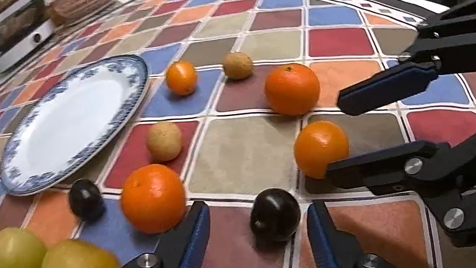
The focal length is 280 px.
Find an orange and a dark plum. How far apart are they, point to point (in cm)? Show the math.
Orange: at (321, 149), depth ≈ 14.5 cm
Dark plum: at (275, 221), depth ≈ 12.8 cm
Offset in the image plane ≈ 4.1 cm
Depth offset = 14.5 - 12.8 = 1.7 cm
Distance = sqrt(offset in the image plane^2 + depth offset^2) = sqrt(4.1^2 + 1.7^2) = 4.4 cm
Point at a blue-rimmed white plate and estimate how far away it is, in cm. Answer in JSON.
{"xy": [79, 120], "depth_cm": 25.8}
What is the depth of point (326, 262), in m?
0.083
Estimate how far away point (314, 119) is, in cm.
19.9
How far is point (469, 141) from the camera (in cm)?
7.7
